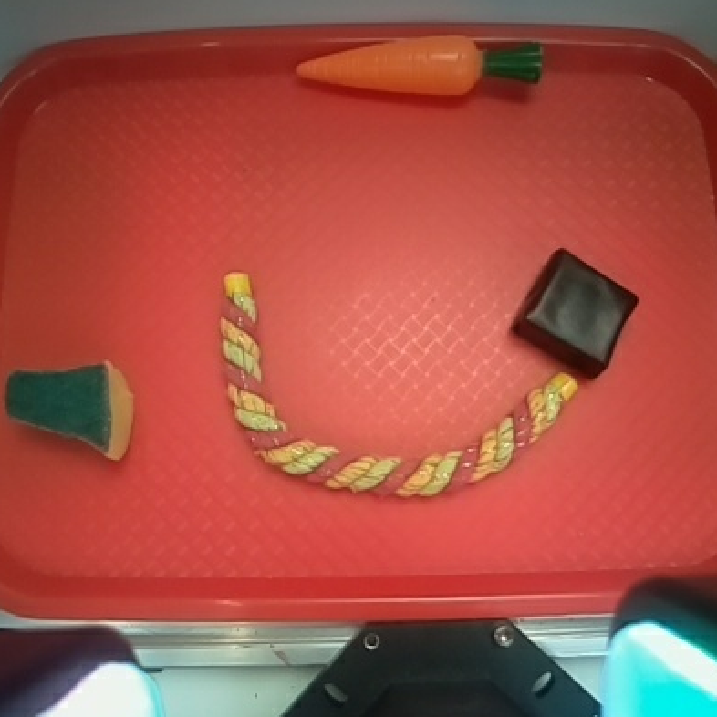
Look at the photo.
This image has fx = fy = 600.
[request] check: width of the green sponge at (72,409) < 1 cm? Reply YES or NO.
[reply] NO
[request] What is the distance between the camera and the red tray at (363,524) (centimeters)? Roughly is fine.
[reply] I'd estimate 28 cm.
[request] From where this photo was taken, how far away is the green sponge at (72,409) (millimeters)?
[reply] The depth is 268 mm.
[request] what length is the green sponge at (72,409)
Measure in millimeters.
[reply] I'd put the green sponge at (72,409) at 57 mm.
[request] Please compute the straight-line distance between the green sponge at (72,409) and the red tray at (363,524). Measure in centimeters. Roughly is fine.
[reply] Just about 14 cm.
